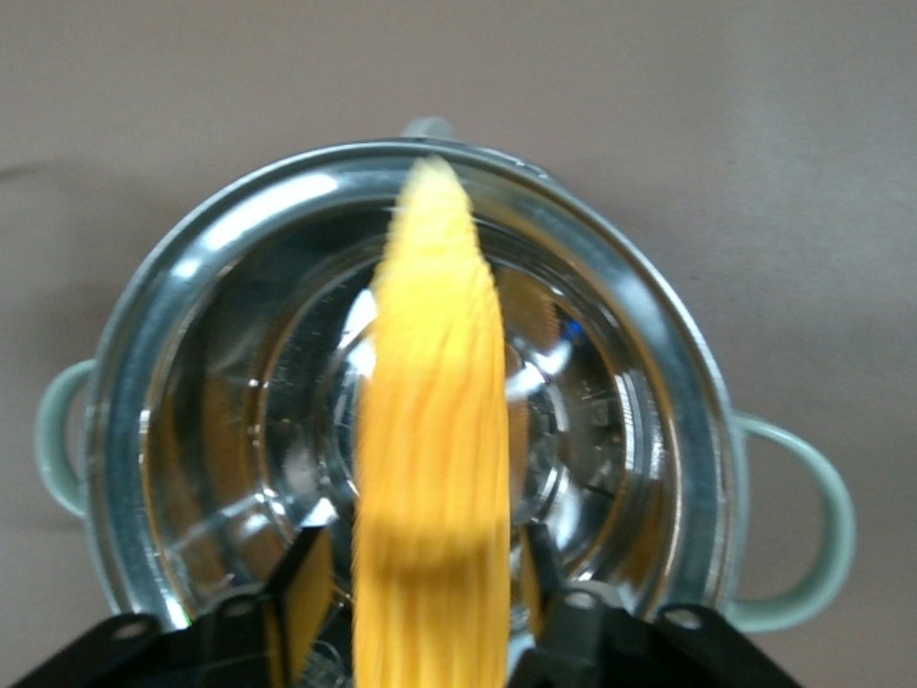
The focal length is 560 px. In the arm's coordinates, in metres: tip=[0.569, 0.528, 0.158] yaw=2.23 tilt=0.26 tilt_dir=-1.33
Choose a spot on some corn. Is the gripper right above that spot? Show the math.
Corn: pixel (431, 531)
Where the gripper would land: (425, 548)
Gap right in the image ≈ 0.002 m
Gap up in the image ≈ 0.006 m
Image right, in the arm's axes = (cos(yaw), sin(yaw)) = (cos(2.23), sin(2.23)) = (-0.612, 0.790)
Image up, in the arm's axes = (-sin(yaw), cos(yaw)) = (-0.790, -0.612)
Move = gap right × image right + gap up × image up = 0.002 × (-0.612, 0.790) + 0.006 × (-0.790, -0.612) = (-0.006, -0.002) m
Goal = tip + move = (0.569, 0.528) + (-0.006, -0.002) = (0.563, 0.526) m
Distance to move = √((-0.006)² + (-0.002)²) = 0.006 m
Lined up (within 0.02 m)? 0.006 < 0.02, so yes
